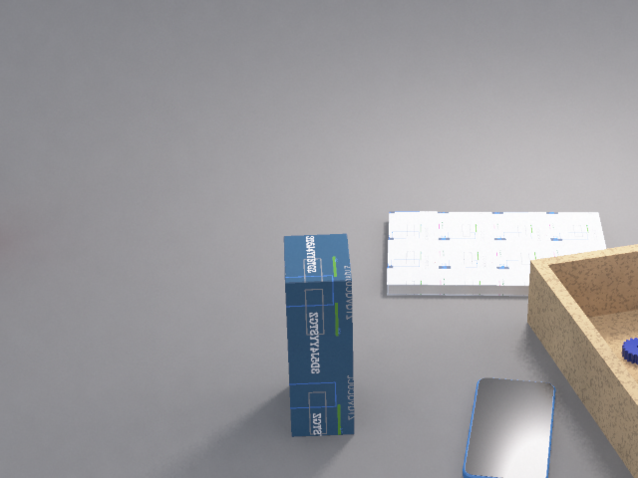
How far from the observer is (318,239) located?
4.602ft

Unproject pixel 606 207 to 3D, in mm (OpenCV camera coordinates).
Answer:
(342, -37, 1799)

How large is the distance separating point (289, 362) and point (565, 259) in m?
0.339

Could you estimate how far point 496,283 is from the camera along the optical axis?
1627 mm

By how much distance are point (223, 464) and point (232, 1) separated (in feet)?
3.966

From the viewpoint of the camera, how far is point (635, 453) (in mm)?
1343

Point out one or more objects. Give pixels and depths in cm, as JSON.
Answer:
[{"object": "phone", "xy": [509, 429], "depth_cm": 140.8}, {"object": "box", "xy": [319, 335], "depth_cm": 136.5}]

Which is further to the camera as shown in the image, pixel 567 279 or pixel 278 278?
pixel 278 278

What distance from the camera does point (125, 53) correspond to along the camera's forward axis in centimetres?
226.0

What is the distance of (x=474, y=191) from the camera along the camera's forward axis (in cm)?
184.3

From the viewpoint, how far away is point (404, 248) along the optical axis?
5.572ft

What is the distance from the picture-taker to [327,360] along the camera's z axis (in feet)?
4.523

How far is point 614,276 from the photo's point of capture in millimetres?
1566

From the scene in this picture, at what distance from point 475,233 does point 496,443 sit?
0.387m

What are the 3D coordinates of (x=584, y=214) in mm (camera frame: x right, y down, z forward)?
(309, -28, 1756)

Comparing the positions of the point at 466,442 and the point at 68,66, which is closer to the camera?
the point at 466,442

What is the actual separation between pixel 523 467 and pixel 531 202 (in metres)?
0.525

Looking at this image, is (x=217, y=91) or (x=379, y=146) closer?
(x=379, y=146)
